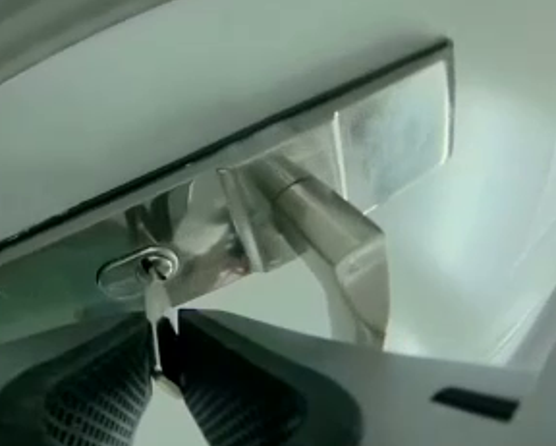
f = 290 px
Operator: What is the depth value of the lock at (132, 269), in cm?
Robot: 12.0 cm
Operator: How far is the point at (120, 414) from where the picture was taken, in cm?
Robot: 8.3 cm
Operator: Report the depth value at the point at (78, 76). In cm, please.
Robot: 7.0 cm
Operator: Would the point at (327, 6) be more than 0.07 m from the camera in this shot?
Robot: Yes
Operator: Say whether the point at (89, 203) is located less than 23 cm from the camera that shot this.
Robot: Yes
